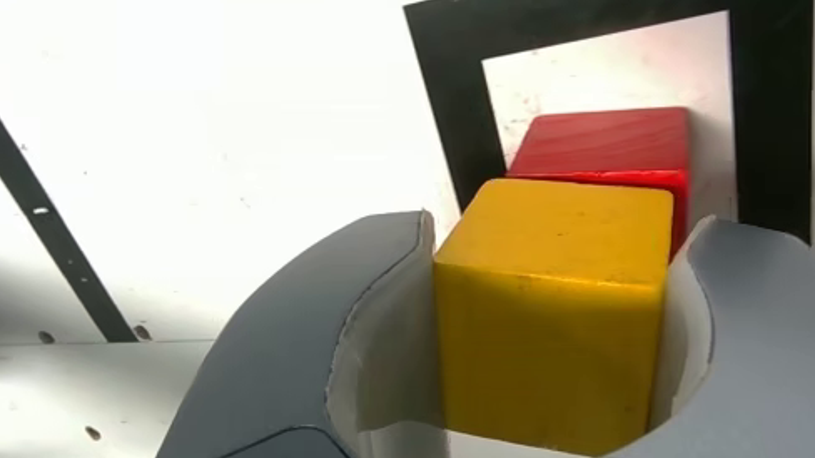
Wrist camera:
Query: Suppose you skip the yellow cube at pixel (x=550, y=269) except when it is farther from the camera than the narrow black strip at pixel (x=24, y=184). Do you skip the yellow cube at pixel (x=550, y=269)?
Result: yes
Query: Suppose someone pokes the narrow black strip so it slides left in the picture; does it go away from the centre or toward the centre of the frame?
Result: away from the centre
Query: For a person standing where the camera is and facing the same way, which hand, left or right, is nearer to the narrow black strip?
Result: left
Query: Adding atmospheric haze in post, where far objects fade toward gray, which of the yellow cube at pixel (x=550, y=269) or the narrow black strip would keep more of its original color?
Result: the yellow cube
